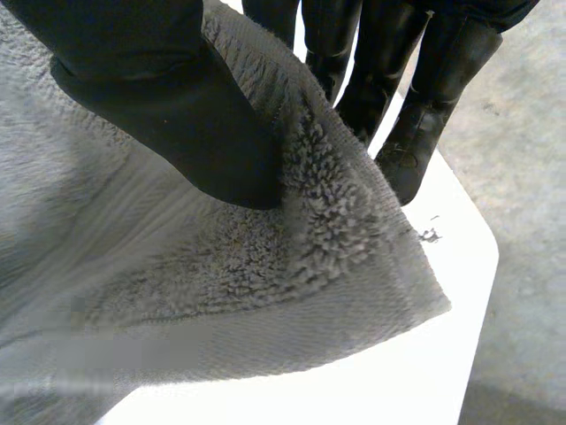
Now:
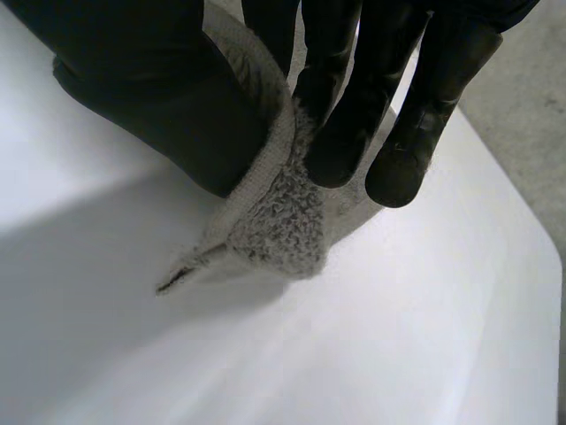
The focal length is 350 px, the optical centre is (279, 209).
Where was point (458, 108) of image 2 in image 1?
hidden
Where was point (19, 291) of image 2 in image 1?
out of view
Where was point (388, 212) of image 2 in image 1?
hidden
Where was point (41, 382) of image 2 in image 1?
out of view
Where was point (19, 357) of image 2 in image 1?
out of view
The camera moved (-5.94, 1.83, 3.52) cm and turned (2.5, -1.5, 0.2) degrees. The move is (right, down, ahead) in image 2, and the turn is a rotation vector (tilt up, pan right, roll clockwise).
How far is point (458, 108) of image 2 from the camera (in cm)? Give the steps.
Match in image 1: hidden, so can't triangulate
Estimated depth ~ 60.2 cm
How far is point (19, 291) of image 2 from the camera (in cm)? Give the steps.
Match in image 1: out of view, so can't triangulate
Estimated depth ~ 13.9 cm
